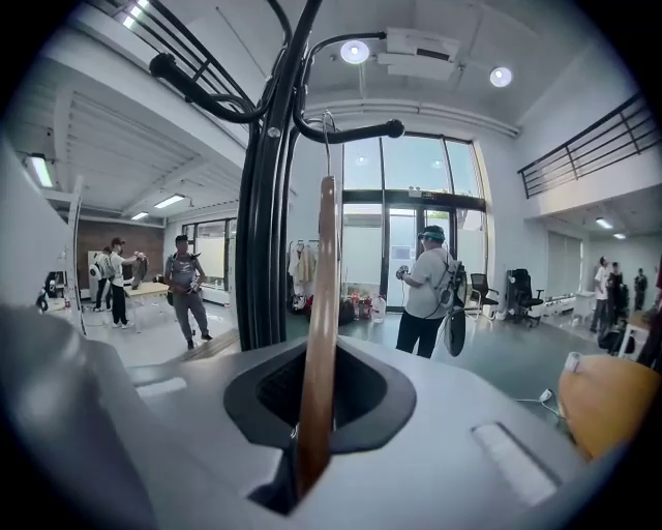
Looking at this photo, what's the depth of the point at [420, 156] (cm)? 301.9 cm
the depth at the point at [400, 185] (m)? 3.134 m
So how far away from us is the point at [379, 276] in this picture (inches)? 129.0 in
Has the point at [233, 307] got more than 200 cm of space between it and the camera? Yep
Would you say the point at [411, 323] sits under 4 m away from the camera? Yep
